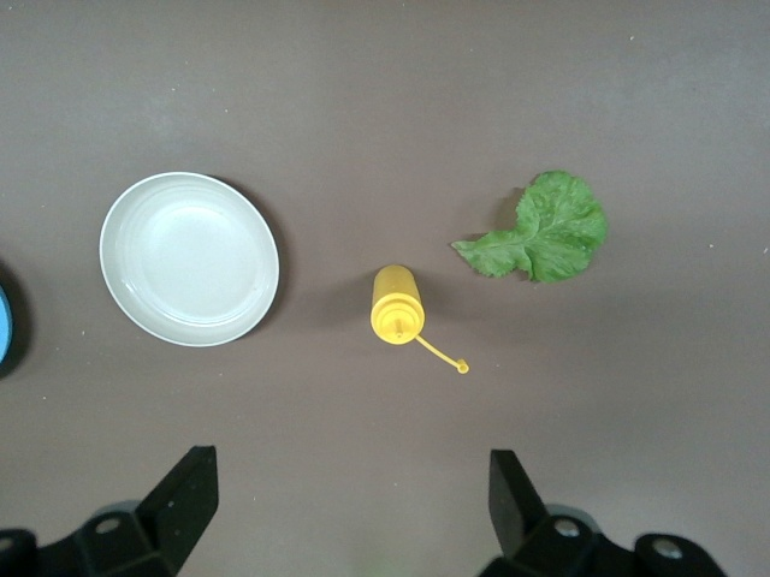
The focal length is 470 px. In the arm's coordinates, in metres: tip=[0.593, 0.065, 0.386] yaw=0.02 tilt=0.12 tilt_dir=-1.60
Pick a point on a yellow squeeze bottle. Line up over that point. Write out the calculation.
Yellow squeeze bottle: pixel (397, 303)
Where the gripper would land: (377, 264)
Gap right in the picture ≈ 0.021 m
Gap up in the picture ≈ -0.009 m
Picture right, in the arm's axes = (cos(yaw), sin(yaw)) = (cos(0.02), sin(0.02)) = (1.000, 0.020)
Picture up, in the arm's axes = (-sin(yaw), cos(yaw)) = (-0.020, 1.000)
Move = gap right × picture right + gap up × picture up = 0.021 × (1.000, 0.020) + (-0.009) × (-0.020, 1.000) = (0.021, -0.009) m
Goal = tip + move = (0.593, 0.065) + (0.021, -0.009) = (0.614, 0.056) m
Distance to move = √(0.021² + (-0.009)²) = 0.023 m
Lined up before moving (within 0.02 m)? 0.023 ≥ 0.02, so no
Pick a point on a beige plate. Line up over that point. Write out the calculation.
Beige plate: pixel (190, 259)
Where the gripper would land: (377, 264)
Gap right in the picture ≈ -0.214 m
Gap up in the picture ≈ 0.010 m
Picture right, in the arm's axes = (cos(yaw), sin(yaw)) = (cos(0.02), sin(0.02)) = (1.000, 0.020)
Picture up, in the arm's axes = (-sin(yaw), cos(yaw)) = (-0.020, 1.000)
Move = gap right × picture right + gap up × picture up = -0.214 × (1.000, 0.020) + 0.010 × (-0.020, 1.000) = (-0.214, 0.006) m
Goal = tip + move = (0.593, 0.065) + (-0.214, 0.006) = (0.379, 0.071) m
Distance to move = √((-0.214)² + 0.006²) = 0.214 m
Lined up before moving (within 0.02 m)? 0.214 ≥ 0.02, so no
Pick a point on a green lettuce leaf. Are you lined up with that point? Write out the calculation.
Green lettuce leaf: pixel (543, 230)
Where the gripper would land: (377, 264)
Gap right in the picture ≈ 0.188 m
Gap up in the picture ≈ 0.038 m
Picture right, in the arm's axes = (cos(yaw), sin(yaw)) = (cos(0.02), sin(0.02)) = (1.000, 0.020)
Picture up, in the arm's axes = (-sin(yaw), cos(yaw)) = (-0.020, 1.000)
Move = gap right × picture right + gap up × picture up = 0.188 × (1.000, 0.020) + 0.038 × (-0.020, 1.000) = (0.187, 0.042) m
Goal = tip + move = (0.593, 0.065) + (0.187, 0.042) = (0.780, 0.107) m
Distance to move = √(0.187² + 0.042²) = 0.192 m
Lined up (within 0.02 m)? 0.192 ≥ 0.02, so no
